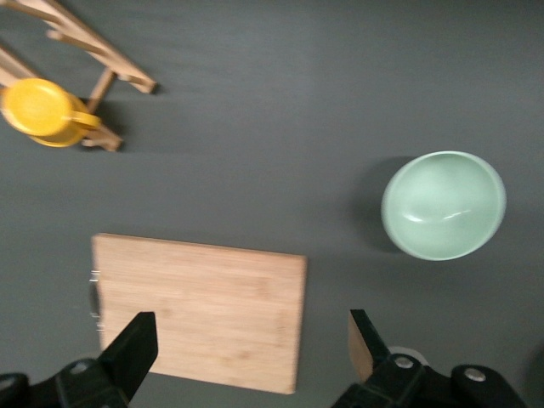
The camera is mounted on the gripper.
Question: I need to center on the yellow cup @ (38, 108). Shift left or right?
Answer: left

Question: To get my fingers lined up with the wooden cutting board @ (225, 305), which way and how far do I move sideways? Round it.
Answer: left by 7 centimeters

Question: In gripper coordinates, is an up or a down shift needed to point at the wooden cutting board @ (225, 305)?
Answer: down

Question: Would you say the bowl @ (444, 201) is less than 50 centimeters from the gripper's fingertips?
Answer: yes

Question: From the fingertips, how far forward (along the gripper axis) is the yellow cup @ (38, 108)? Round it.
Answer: ~23 centimeters

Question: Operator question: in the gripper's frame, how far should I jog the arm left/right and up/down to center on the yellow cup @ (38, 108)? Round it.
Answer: left by 26 centimeters, then up by 16 centimeters

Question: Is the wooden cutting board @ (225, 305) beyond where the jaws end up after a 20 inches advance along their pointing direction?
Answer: no

